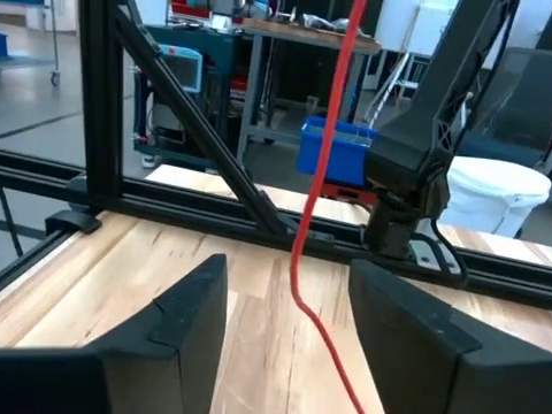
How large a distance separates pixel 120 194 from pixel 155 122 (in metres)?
2.073

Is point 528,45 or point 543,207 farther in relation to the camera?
point 528,45

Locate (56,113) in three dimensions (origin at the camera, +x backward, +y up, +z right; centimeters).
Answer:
(-304.6, 79.6, -186.3)

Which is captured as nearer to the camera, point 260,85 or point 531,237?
point 260,85

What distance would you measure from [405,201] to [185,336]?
392mm

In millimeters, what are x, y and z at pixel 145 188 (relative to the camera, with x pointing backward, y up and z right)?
(-501, 26, -179)

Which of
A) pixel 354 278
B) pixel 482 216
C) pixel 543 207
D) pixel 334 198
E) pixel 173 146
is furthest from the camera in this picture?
pixel 543 207

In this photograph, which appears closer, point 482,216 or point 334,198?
point 482,216

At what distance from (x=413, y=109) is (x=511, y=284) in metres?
0.233

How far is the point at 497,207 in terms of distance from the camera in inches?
56.21

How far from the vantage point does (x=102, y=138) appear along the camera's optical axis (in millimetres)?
419

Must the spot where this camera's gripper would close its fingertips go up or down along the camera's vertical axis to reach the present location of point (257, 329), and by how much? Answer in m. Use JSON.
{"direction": "down", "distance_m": 0.090}

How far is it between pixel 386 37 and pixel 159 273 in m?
4.417

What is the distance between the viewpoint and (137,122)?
2.346 metres

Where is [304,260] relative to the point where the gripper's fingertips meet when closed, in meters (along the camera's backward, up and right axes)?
(-0.334, -0.044, 0.028)

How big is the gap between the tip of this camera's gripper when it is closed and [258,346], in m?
0.226

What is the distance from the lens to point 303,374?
0.969 ft

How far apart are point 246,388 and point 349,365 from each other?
0.091 m

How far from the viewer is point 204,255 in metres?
0.415

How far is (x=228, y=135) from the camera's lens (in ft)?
8.159

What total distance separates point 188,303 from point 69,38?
6303 millimetres

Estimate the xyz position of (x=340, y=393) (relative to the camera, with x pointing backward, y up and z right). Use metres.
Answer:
(-0.286, -0.143, 0.049)

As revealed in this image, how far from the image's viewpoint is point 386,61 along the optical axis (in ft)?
14.249

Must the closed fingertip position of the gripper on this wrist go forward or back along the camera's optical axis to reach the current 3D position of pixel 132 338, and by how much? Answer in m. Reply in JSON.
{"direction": "back", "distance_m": 0.051}

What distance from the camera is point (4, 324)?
28.1 cm

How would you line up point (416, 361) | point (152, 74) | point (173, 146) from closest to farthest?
1. point (416, 361)
2. point (152, 74)
3. point (173, 146)

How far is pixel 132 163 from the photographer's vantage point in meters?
2.430
